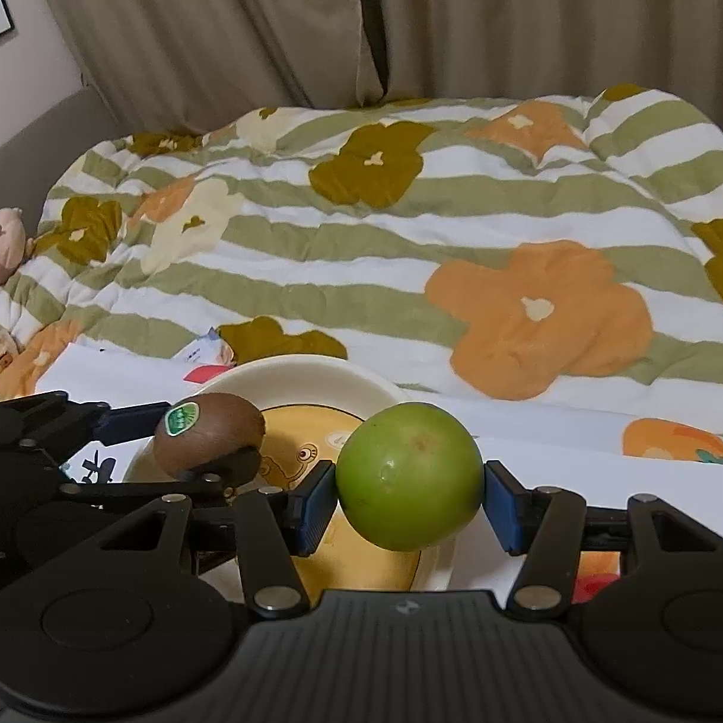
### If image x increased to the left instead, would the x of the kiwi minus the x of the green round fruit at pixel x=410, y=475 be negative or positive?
Positive.

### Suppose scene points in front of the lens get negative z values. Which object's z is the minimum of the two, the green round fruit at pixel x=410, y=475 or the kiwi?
The kiwi.

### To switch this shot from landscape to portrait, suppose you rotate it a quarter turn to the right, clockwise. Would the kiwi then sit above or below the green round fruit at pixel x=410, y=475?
Above.

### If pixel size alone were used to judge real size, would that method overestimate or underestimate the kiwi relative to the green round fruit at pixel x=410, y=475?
Underestimate.

